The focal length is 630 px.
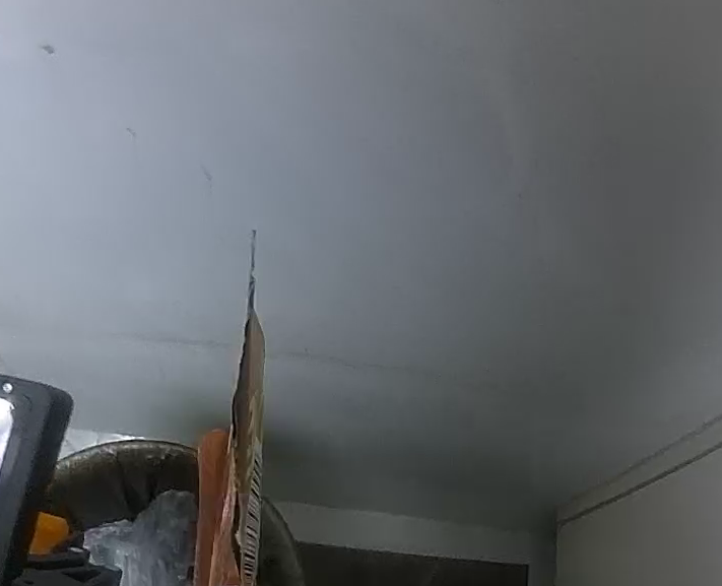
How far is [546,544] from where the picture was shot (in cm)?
76.7

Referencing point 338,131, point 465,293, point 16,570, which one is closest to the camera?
point 16,570

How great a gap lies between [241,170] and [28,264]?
6.28 inches

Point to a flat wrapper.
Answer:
(252,412)

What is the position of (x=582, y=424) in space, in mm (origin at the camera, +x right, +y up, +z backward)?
(183, -97, -481)

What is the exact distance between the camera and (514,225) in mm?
294

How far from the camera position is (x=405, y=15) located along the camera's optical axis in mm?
203

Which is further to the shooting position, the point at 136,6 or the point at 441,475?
the point at 441,475

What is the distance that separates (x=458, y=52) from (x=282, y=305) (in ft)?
0.655

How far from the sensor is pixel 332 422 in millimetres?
520

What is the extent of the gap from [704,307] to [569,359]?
0.101m

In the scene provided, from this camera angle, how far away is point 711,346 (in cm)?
35.8

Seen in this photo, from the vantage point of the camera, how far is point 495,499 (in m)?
0.671

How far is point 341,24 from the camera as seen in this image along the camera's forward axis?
0.208 meters

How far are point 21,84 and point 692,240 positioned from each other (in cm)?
30.9

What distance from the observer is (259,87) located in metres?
0.234

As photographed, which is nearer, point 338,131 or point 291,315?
point 338,131

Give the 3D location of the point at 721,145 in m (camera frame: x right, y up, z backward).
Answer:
(0.153, 0.071, -0.229)
